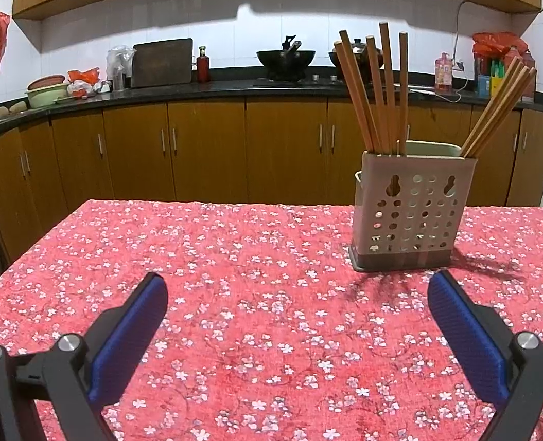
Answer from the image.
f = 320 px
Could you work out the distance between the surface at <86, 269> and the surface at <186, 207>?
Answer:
21 cm
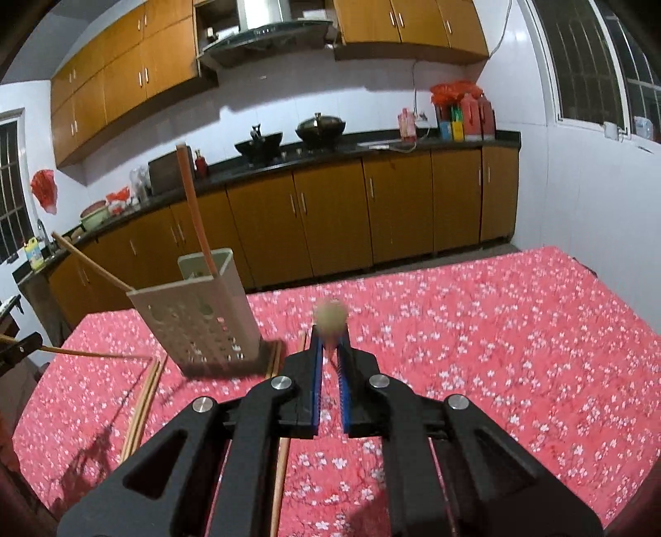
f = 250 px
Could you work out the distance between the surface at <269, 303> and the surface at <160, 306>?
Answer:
21 cm
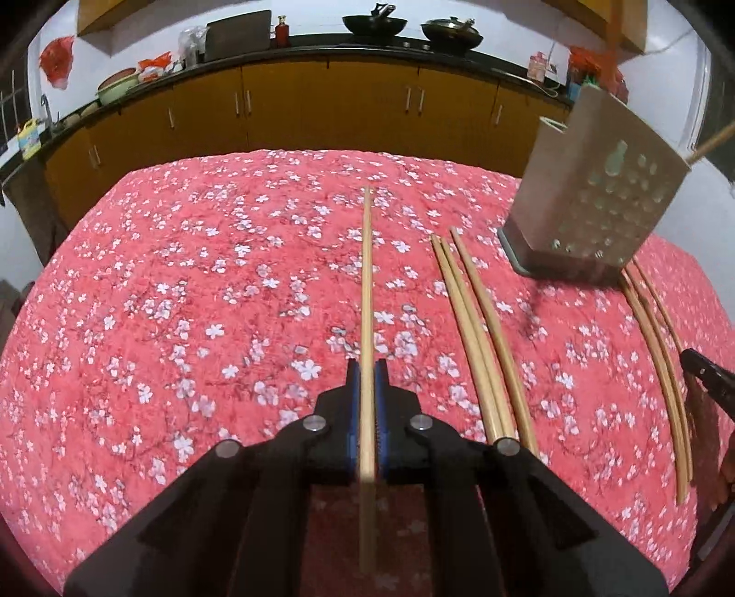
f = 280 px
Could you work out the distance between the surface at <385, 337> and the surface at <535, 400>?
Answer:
9 cm
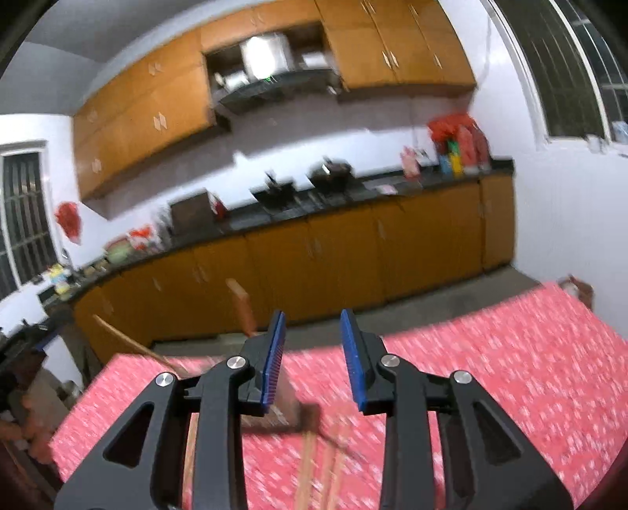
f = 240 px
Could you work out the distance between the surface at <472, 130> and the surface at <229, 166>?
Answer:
196 cm
